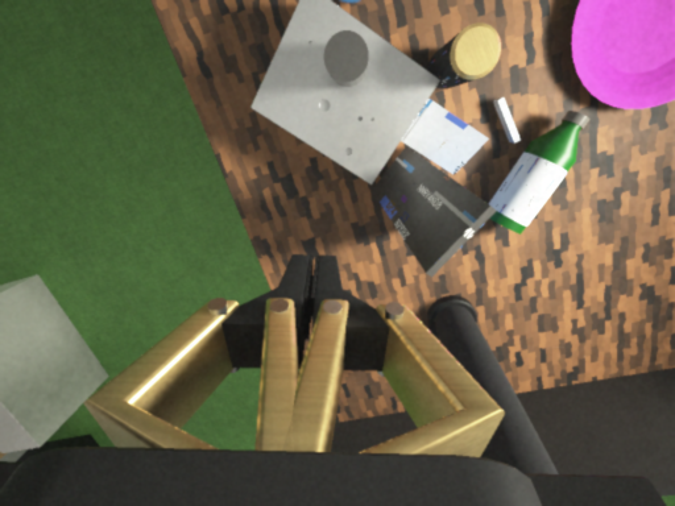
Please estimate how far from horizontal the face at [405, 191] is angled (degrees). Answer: 77
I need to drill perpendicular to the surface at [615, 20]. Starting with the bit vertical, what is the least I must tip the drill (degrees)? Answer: 0
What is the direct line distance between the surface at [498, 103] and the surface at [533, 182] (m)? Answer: 0.12
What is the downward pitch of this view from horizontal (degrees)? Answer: 67
